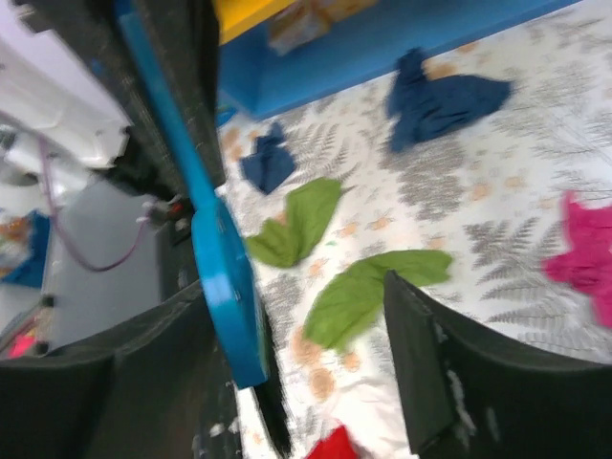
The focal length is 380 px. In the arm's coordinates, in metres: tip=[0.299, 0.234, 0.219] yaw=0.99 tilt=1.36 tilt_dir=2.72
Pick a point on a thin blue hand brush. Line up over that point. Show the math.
Thin blue hand brush: pixel (239, 316)
Where the gripper would land: (302, 281)
Offset right in the picture ≈ 0.009 m (measured parallel to the ground, though from here the point appears left of the landing spot)
Offset up in the picture ≈ -0.023 m
Picture right, in the arm's axes = (cos(yaw), sin(yaw)) = (cos(0.99), sin(0.99)) = (0.549, 0.836)
Picture up, in the arm's axes = (-sin(yaw), cos(yaw)) = (-0.836, 0.549)
Move = offset right * picture right + offset up * picture up = 0.009 * (0.549, 0.836) + (-0.023) * (-0.836, 0.549) = (0.024, -0.005) m
Target = tip + move = (0.299, 0.234) + (0.024, -0.005) = (0.323, 0.229) m
Distance to move = sqrt(0.024^2 + (-0.005)^2) = 0.025 m
Lined up already (within 0.02 m)? 0.025 >= 0.02, so no
